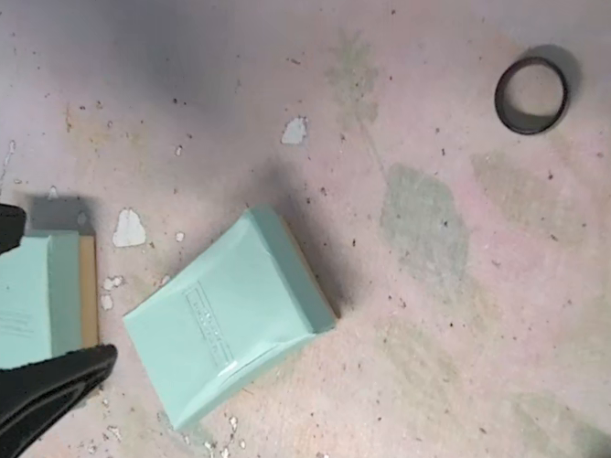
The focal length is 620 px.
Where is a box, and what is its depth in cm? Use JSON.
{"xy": [241, 308], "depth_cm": 23.5}
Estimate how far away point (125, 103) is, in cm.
29.1
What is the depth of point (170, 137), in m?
0.281
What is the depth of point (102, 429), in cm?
31.8
